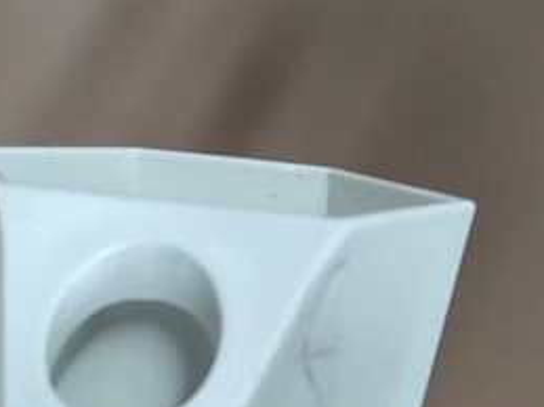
Does point (143,57) fall at a range of less than 10 in from the camera? Answer yes or no.
=> No
hey which is further back, point (45,124) or point (76,240)
=> point (45,124)
How far away does point (282,108) sit from the point where this was shot, in inches? Just the number.
=> 21.5
I want to know how far point (272,158) is from the camera. Report lengths in inches. Just the number.
=> 21.2
How much distance separates the camera from point (398,55), in inches? Just the number.
=> 22.6
What's the 3D distance point (76,240) to point (272,158), in inches? Just the number.
=> 16.6
From the camera, how far is point (240,95), in inches? Just the number.
=> 21.2
What's the straight distance from point (45,124) over to point (282,108), in inches? Just the number.
=> 6.1
